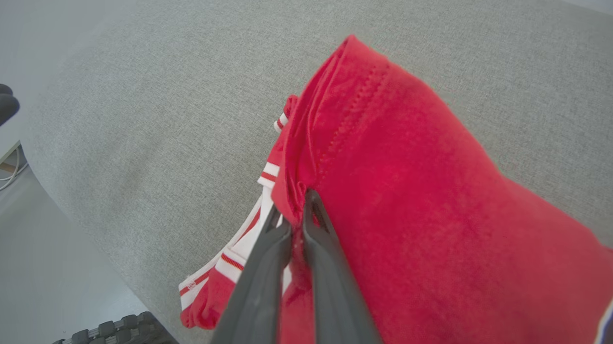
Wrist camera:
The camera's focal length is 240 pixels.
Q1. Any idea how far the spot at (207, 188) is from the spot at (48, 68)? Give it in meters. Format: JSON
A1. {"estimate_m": 0.341}

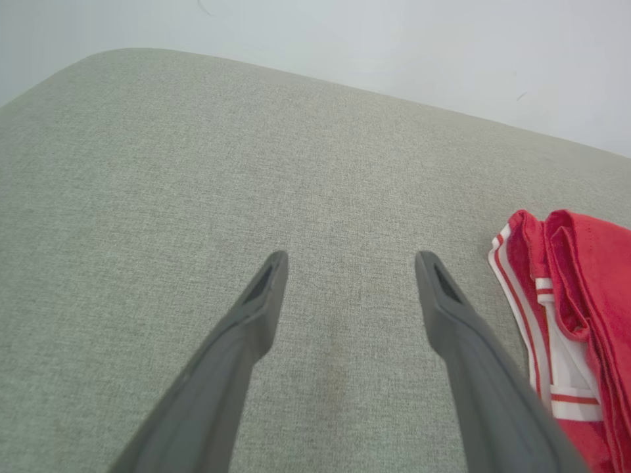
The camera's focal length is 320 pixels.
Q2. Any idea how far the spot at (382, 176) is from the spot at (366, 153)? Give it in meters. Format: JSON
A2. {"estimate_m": 0.033}

